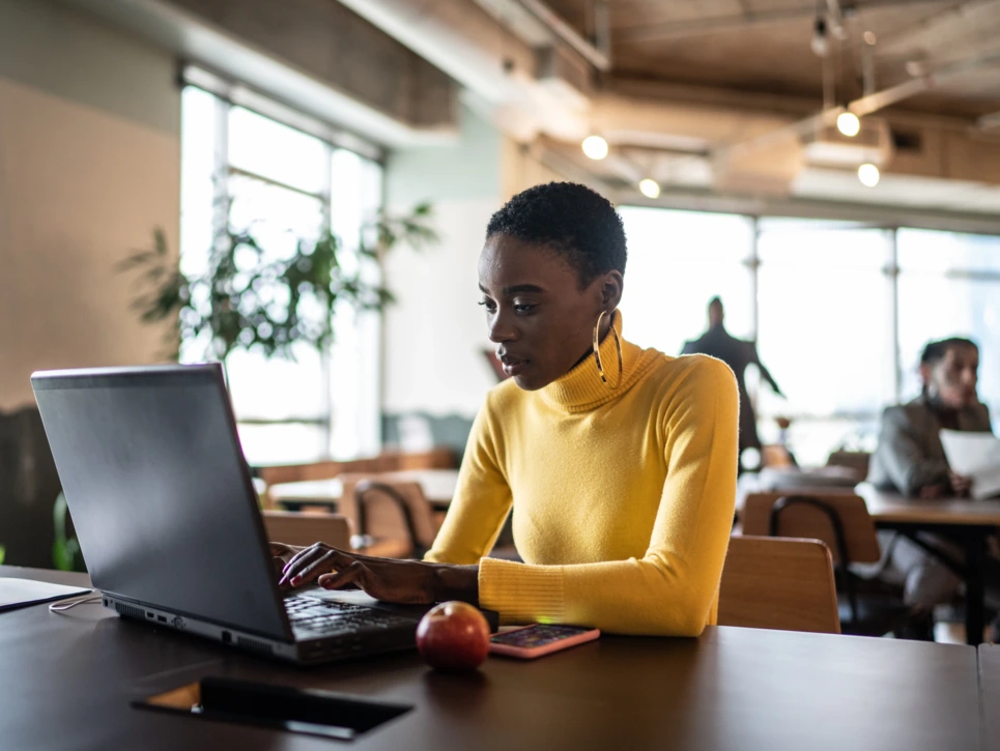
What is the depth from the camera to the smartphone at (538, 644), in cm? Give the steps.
Edge pixels: (489, 650), (599, 630)
Physical span parallel to the image plane: about 12.5 cm
Span in the image = sqrt((599 - 489)^2 + (650 - 630)^2) = 112 px
Focal length: about 970 px
Distance = focal length * physical span / span in the image = 970 * 12.5 / 112 = 108.3 cm
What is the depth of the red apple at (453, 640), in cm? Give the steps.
Edge pixels: (416, 636), (490, 636)
Physical span parallel to the image plane: about 7.4 cm
Span in the image = 490 - 416 = 74 px
Distance = focal length * physical span / span in the image = 970 * 7.4 / 74 = 97.0 cm
